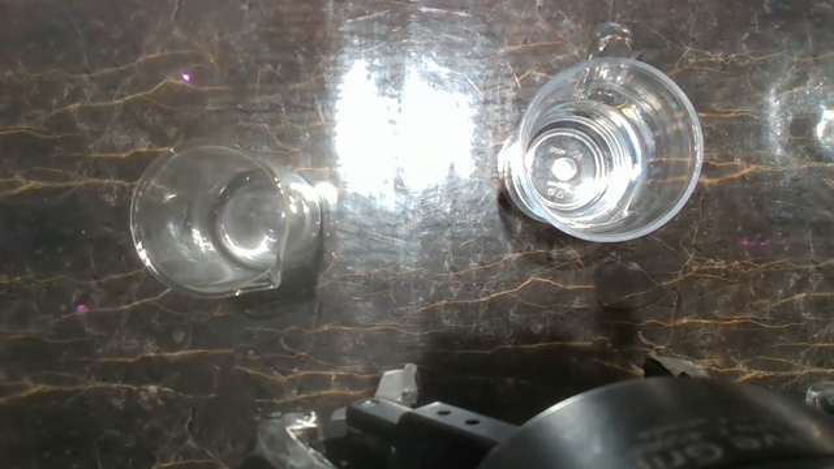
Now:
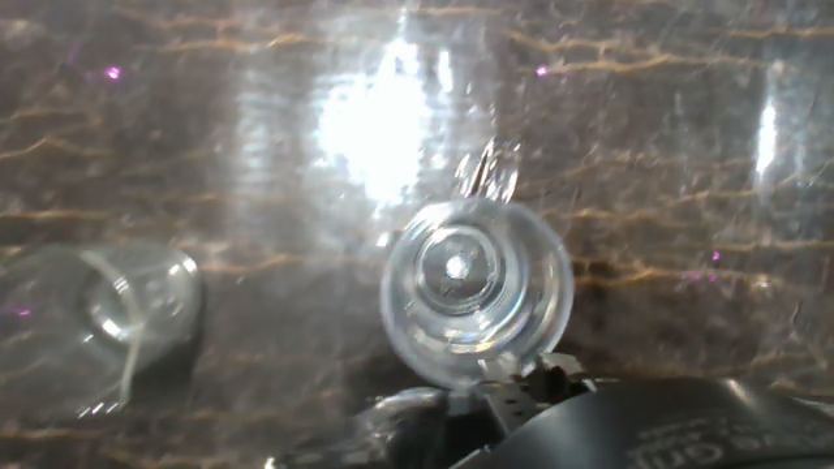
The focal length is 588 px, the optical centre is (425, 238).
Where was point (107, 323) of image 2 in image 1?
[234, 247]
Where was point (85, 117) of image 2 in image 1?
[201, 57]
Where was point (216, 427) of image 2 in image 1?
[341, 340]
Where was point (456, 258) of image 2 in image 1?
[562, 160]
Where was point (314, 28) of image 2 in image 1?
out of view
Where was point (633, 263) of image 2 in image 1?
[734, 161]
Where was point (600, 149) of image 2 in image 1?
[692, 48]
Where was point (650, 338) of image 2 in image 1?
[756, 232]
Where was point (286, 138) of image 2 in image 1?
[387, 62]
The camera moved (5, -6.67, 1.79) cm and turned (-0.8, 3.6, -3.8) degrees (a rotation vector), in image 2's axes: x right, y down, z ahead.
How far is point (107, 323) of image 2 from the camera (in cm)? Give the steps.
In image 1: (234, 247)
Lens distortion: small
Without the rotation = (234, 247) rotated by (0.8, -3.6, 3.8) degrees = (192, 225)
Shift in y = 225 - 323 = -98 px
Pixels from centre = 225 - 238 = -13 px
Depth = (focal length · move down - pixels from centre · move ahead) / shift = (588 · (-6.67) - (-13) · 1.79) / (-98) = (-3921.96 - (-23.27)) / (-98) = -3898.69 / (-98) = 39.8 cm
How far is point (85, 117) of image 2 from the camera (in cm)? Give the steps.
In image 1: (201, 57)
Lens distortion: small
Without the rotation = (201, 57) rotated by (0.8, -3.6, 3.8) degrees = (170, 27)
Shift in y = 27 - 117 = -90 px
Pixels from centre = 27 - 238 = -211 px
Depth = (focal length · move down - pixels from centre · move ahead) / shift = (588 · (-6.67) - (-211) · 1.79) / (-90) = (-3921.96 - (-377.69)) / (-90) = -3544.27 / (-90) = 39.4 cm
